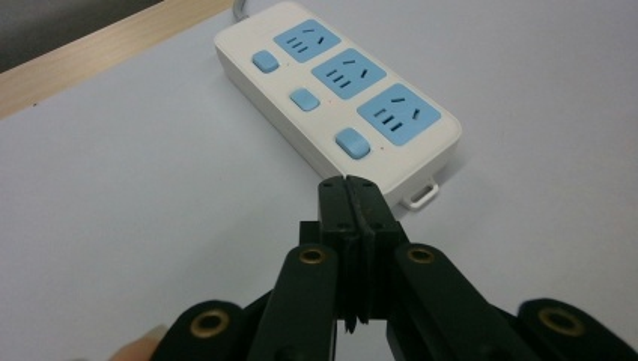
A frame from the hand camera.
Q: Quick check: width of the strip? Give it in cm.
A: 7.7 centimeters
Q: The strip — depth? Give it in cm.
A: 18.9 centimeters
